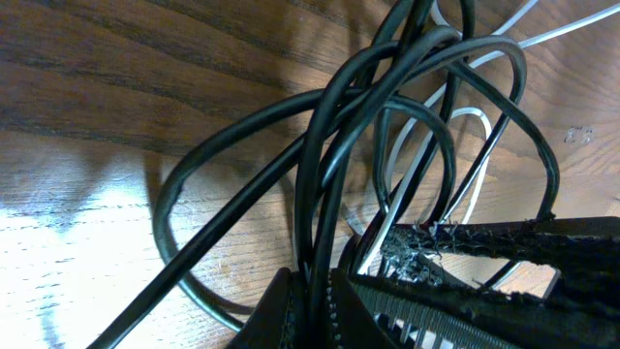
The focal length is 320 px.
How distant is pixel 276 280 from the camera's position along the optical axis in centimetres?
8.2

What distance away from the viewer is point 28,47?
65 millimetres

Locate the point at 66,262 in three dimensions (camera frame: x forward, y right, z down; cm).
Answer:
(8.8, -7.0, 2.5)

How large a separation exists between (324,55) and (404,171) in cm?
8.0

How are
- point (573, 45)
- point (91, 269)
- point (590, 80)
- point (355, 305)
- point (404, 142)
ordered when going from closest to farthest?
point (355, 305), point (91, 269), point (404, 142), point (573, 45), point (590, 80)

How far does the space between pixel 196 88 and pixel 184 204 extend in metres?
0.037

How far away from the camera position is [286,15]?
9.2 centimetres

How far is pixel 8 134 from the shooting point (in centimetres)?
6.9

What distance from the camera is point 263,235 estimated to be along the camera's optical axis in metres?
0.127

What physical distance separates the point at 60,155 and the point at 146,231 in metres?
0.033

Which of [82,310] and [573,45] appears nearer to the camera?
[82,310]

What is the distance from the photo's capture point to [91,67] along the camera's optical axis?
2.83 inches

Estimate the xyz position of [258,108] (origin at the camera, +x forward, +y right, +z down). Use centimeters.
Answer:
(10.0, -1.7, -2.1)

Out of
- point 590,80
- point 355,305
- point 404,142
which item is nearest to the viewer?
point 355,305

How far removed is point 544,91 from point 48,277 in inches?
11.19

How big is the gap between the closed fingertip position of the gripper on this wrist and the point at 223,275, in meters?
0.046

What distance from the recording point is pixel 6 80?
0.065 meters

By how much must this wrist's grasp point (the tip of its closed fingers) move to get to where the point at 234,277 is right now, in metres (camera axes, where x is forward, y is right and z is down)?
(0.034, -0.031, 0.008)

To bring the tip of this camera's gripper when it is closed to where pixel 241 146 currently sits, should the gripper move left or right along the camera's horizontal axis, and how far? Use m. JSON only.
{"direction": "left", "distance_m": 0.022}

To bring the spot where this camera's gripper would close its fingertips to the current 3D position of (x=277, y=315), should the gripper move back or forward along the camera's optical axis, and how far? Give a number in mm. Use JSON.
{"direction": "back", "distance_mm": 30}

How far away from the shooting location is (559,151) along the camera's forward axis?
0.301 meters

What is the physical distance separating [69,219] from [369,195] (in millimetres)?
117

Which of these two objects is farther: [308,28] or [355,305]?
[308,28]

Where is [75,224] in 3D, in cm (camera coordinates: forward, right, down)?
(8.5, -6.5, 1.3)

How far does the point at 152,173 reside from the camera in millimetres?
91

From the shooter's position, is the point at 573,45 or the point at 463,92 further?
the point at 573,45

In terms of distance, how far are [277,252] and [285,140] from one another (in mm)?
52
